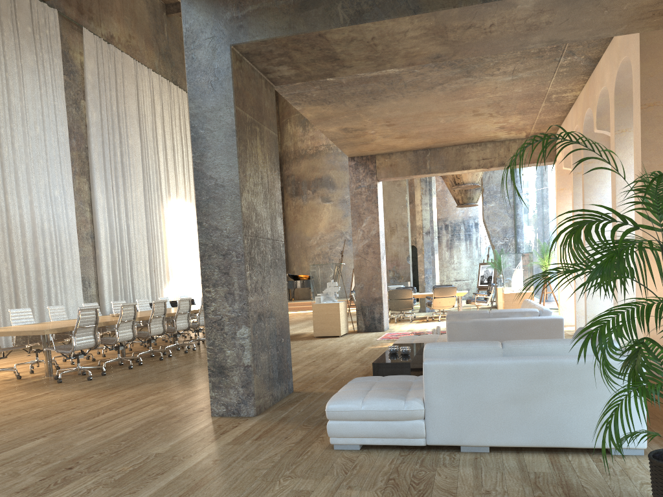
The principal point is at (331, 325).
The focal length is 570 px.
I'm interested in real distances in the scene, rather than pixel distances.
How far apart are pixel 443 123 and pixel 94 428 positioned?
789 centimetres

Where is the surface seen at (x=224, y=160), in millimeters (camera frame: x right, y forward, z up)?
(-945, 5018, 1452)

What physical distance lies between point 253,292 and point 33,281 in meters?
10.9

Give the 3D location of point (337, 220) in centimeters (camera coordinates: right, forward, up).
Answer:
(25, 2632, 483)

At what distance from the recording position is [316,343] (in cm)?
1089

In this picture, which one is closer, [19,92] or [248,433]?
[248,433]

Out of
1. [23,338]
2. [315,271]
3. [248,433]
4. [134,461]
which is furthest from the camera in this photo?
[315,271]

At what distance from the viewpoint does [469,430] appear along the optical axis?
12.3 feet

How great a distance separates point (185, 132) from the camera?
21.6m

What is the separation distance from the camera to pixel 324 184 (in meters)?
26.2

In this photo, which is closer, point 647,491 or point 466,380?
point 647,491

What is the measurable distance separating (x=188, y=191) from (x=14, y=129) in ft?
27.7

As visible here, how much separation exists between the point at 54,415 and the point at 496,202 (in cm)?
1532

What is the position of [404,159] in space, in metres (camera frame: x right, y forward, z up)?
(1.56, 12.16, 3.55)

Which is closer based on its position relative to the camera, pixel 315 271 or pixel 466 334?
pixel 466 334

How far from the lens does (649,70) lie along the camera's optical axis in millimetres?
5691

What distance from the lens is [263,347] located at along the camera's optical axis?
540 cm

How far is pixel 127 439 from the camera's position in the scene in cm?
461

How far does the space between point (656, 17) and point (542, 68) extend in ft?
9.40

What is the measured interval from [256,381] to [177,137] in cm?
1804

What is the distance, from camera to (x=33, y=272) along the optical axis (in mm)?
13896

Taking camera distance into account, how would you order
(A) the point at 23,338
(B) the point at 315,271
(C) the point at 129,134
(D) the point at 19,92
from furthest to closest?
(B) the point at 315,271
(C) the point at 129,134
(D) the point at 19,92
(A) the point at 23,338

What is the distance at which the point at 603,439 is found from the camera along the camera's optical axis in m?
2.38
